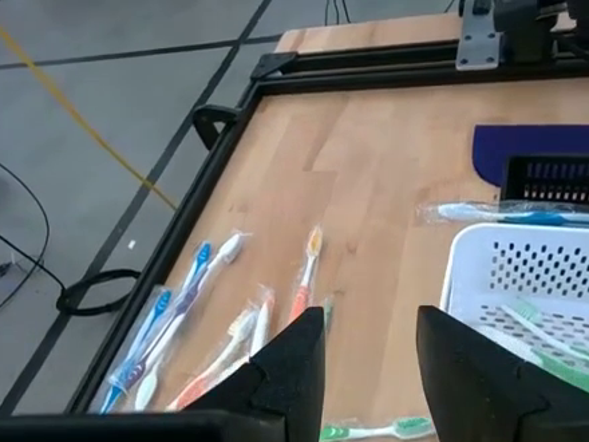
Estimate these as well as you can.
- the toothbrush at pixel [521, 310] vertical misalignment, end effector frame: 0.115 metres down
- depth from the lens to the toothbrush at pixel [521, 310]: 0.353 metres
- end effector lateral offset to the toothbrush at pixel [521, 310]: 0.147 metres right
